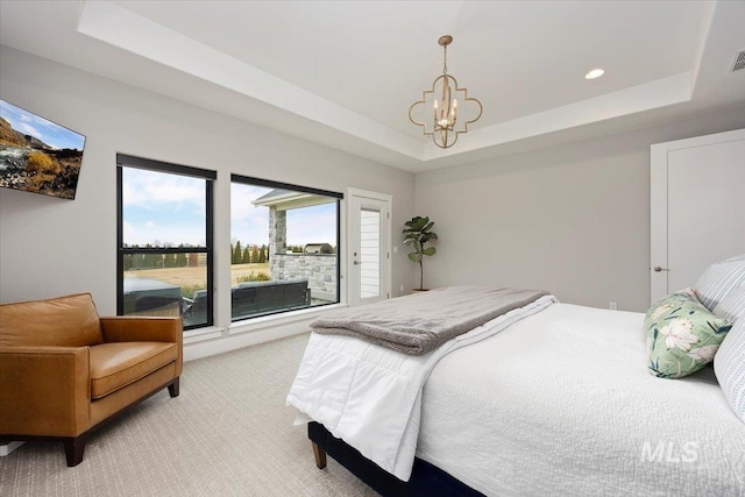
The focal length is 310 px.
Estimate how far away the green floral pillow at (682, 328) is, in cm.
102.1
